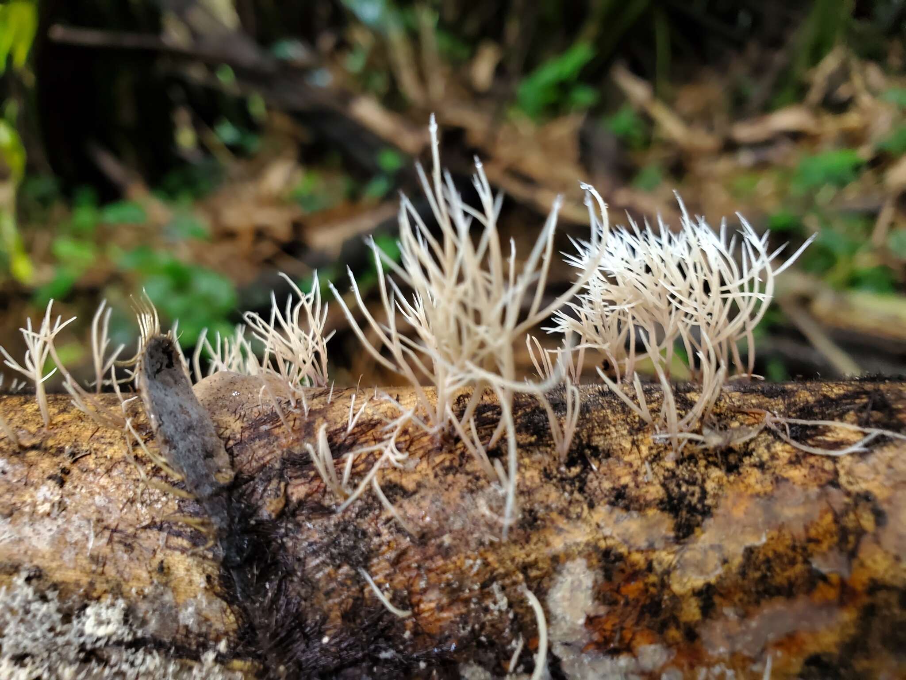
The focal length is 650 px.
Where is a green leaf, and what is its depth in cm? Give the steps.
Pixel: (552, 79)
Edges: (520, 108), (590, 44)
Apparent size = sqrt((590 - 520)^2 + (108 - 44)^2) = 95 px
True size: about 6.0 cm
Distance = focal length * true size / apparent size = 650 * 6.0 / 95 = 41.1 cm
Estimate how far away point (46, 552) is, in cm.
14.2
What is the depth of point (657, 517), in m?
0.14
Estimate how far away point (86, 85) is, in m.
0.43
